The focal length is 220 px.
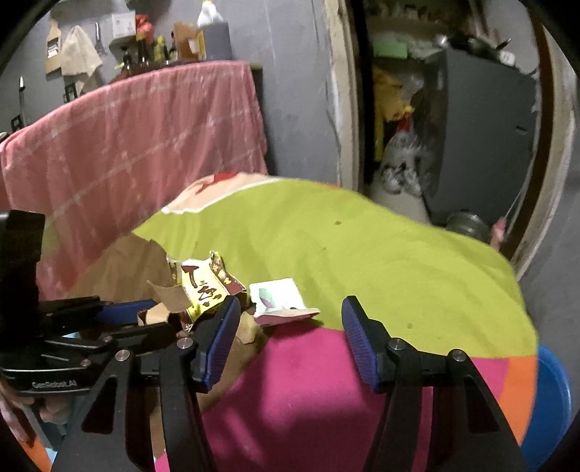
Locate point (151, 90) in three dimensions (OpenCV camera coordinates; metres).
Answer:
(-0.232, -0.258, 0.260)

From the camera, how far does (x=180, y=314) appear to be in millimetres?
139

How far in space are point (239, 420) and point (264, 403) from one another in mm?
20

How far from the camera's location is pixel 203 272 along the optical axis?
0.583 feet

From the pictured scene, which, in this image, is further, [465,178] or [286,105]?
[465,178]

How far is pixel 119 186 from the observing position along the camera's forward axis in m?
0.27

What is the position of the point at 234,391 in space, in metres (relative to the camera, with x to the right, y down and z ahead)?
(-0.034, 0.094, 0.115)

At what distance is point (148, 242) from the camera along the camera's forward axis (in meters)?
0.24

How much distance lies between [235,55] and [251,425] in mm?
789

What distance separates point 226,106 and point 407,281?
19.32 inches

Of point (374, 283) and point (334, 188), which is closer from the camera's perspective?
point (374, 283)

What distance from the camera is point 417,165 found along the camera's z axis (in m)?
1.20

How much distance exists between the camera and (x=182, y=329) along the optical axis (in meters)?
0.14

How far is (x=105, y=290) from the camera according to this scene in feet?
0.60

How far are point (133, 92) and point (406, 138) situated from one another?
4.710 ft

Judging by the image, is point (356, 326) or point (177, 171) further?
point (177, 171)

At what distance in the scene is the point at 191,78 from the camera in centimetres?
31.9

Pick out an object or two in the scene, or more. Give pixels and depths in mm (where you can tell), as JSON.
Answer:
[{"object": "blue bin", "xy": [554, 395]}, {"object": "pink-draped counter", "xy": [137, 138], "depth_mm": 274}, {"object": "white packet", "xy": [279, 297], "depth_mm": 158}, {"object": "wrapper", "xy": [203, 286], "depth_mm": 160}]
